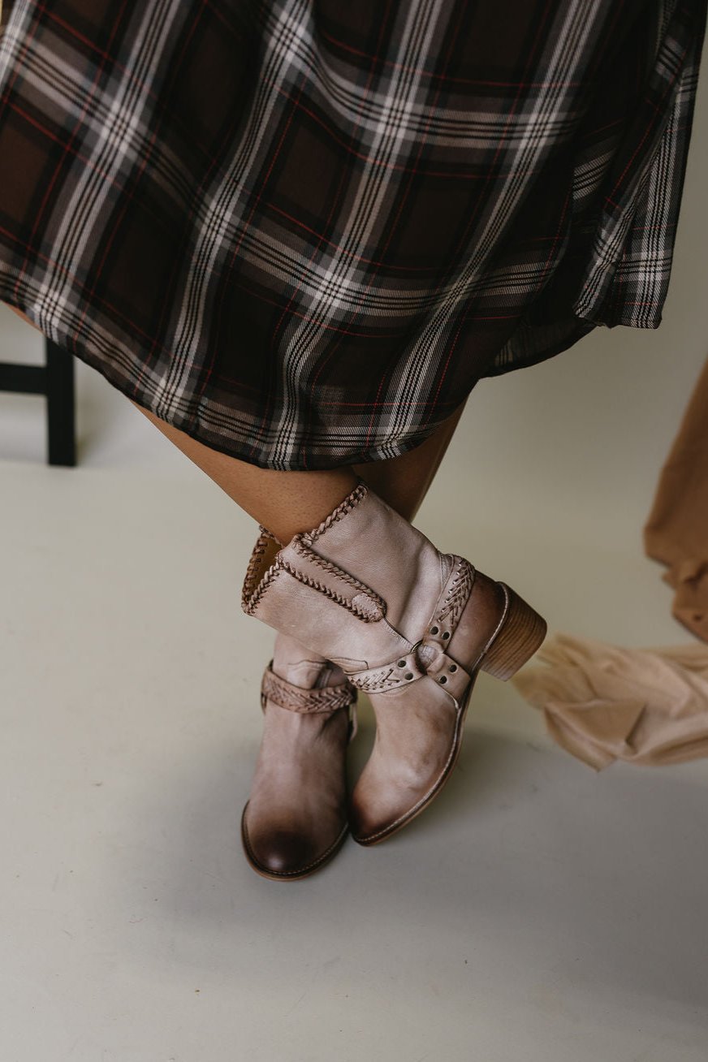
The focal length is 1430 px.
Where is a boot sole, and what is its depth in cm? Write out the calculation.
Location: (496, 664)
Edges: (370, 847), (532, 609)
Size in the image = sqrt((532 - 370)^2 + (847 - 609)^2) = 288 px
Real size: about 24.6 cm
Distance from the camera = focal length * real size / size in the image = 1430 * 24.6 / 288 = 122.1 cm
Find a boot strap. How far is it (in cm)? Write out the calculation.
Location: (429, 644)
Edges: (383, 692), (473, 568)
Size in the image = sqrt((473 - 383)^2 + (692 - 568)^2) = 153 px
Real size: about 12.6 cm
Distance from the camera = focal length * real size / size in the image = 1430 * 12.6 / 153 = 117.8 cm
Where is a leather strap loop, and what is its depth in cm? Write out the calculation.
Location: (304, 696)
Edges: (261, 689), (354, 701)
Size in the image = sqrt((354 - 261)^2 + (701 - 689)^2) = 94 px
Real size: about 8.3 cm
Distance from the camera = focal length * real size / size in the image = 1430 * 8.3 / 94 = 126.3 cm
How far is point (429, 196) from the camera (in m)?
1.007
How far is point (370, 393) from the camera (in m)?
1.086
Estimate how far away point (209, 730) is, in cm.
139.8
